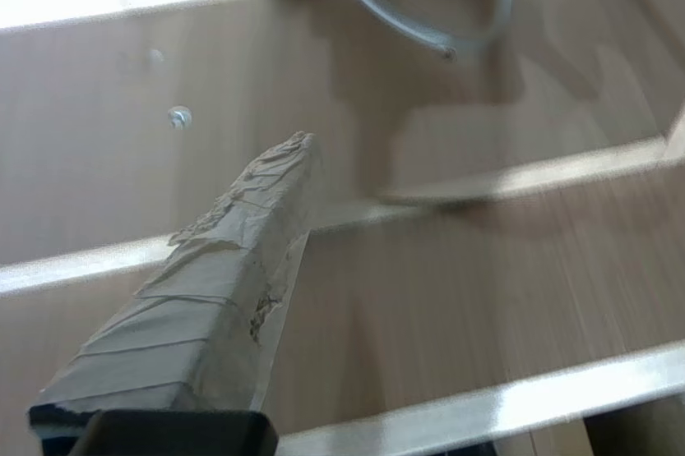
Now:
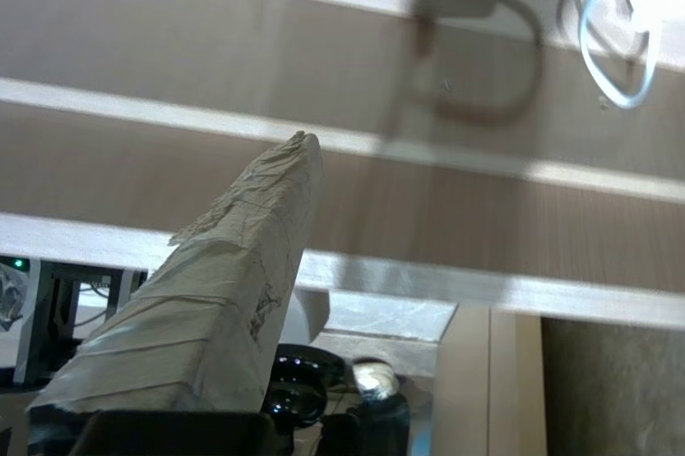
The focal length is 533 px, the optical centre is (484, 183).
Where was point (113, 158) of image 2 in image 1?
out of view
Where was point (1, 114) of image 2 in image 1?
out of view
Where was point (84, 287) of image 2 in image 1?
hidden
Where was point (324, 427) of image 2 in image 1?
hidden
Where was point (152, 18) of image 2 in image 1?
out of view
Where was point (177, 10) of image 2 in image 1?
out of view
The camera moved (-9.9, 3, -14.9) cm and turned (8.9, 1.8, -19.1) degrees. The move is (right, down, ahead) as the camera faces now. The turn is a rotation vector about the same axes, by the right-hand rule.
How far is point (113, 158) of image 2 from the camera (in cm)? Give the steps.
In image 1: out of view, so can't triangulate
Estimated depth ≈ 28.6 cm
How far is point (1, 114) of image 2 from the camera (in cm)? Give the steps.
In image 1: out of view, so can't triangulate
Estimated depth ≈ 28.6 cm
